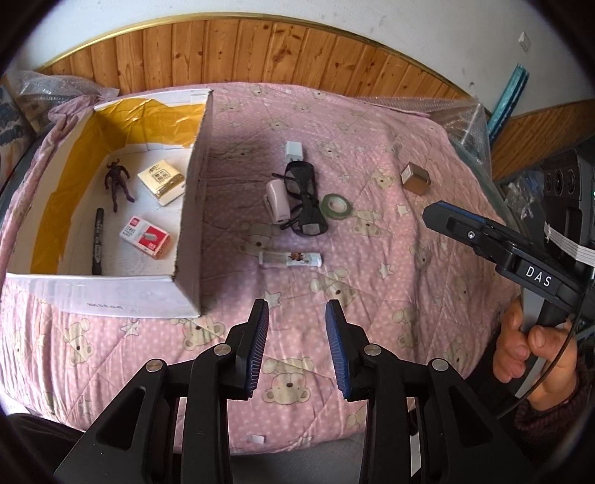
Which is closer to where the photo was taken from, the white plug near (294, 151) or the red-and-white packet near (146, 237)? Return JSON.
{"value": "red-and-white packet"}
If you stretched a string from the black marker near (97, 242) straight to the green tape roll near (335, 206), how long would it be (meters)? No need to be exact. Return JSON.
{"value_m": 0.37}
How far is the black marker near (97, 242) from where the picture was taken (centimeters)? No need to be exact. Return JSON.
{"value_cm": 23}
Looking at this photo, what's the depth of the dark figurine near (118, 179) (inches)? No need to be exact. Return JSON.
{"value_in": 11}
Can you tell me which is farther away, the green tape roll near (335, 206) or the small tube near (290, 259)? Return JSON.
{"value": "green tape roll"}
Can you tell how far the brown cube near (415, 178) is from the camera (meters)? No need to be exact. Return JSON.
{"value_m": 0.41}
